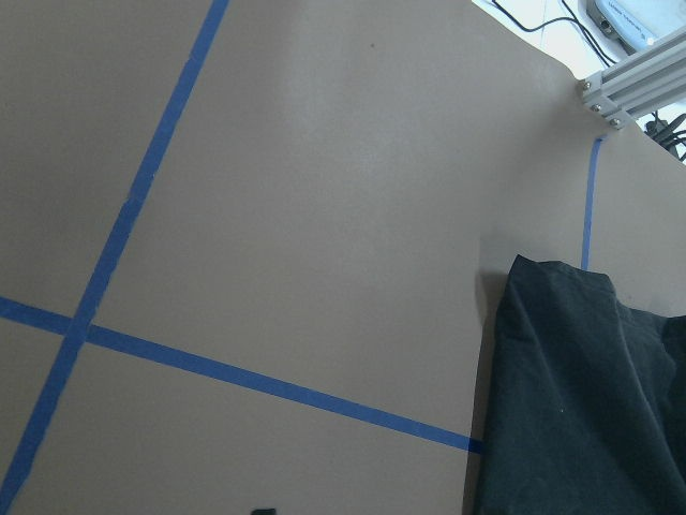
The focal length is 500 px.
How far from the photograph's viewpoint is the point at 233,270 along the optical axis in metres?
0.320

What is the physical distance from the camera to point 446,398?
38.1cm

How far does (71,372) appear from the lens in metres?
0.267

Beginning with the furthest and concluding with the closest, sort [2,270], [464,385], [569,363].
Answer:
[569,363] → [464,385] → [2,270]

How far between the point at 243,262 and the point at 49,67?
16.1cm

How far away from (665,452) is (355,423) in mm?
297

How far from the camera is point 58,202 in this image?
0.917 feet

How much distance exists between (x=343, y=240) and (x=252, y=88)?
0.412 ft

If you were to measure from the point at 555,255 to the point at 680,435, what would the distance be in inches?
8.57

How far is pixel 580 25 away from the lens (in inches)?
30.10

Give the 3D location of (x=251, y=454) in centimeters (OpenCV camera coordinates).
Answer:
(-5.6, 11.8, 30.4)

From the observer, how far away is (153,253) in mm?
299

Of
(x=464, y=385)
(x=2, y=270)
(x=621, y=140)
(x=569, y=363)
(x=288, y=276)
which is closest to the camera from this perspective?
(x=2, y=270)

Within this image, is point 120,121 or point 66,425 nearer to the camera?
point 66,425

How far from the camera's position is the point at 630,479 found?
17.25 inches

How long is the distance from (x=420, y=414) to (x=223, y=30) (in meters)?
0.310

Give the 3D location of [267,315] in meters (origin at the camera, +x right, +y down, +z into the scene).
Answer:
(-0.050, 0.036, 0.326)

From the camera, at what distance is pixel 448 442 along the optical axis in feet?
1.227

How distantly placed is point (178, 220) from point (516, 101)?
1.156ft

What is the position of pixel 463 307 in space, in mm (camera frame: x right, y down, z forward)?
(98, 38, 406)

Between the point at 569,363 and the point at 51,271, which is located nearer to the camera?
the point at 51,271

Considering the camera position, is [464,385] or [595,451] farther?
[595,451]

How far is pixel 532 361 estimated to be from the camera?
1.342 ft
